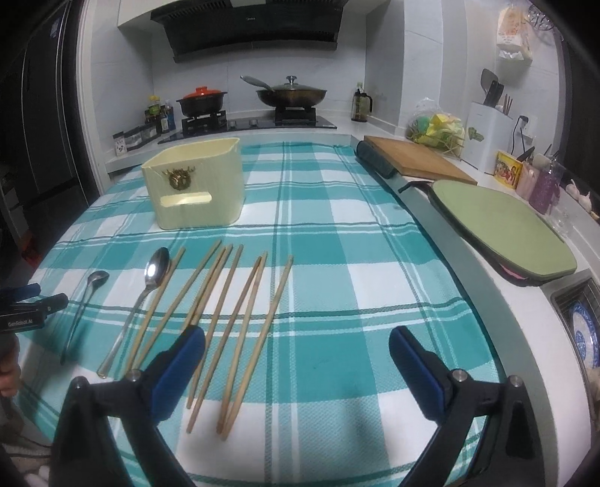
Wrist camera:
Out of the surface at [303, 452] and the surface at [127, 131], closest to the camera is the surface at [303, 452].
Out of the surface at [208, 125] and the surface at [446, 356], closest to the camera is the surface at [446, 356].
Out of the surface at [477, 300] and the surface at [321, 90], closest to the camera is the surface at [477, 300].
